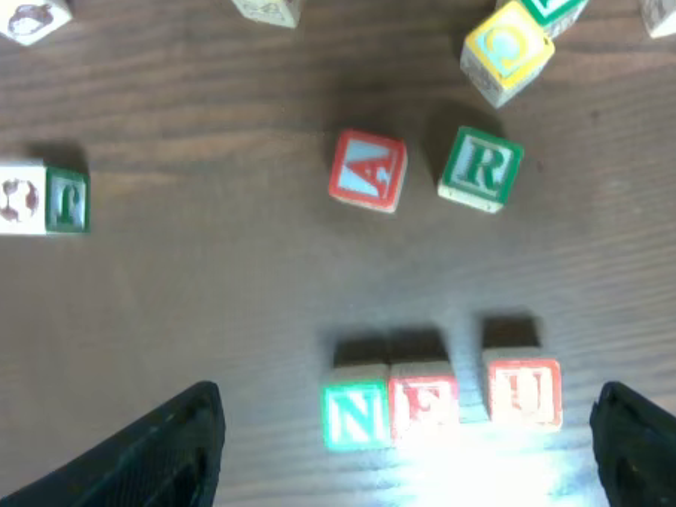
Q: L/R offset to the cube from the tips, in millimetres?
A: left by 15
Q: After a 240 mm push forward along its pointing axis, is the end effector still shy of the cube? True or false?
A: false
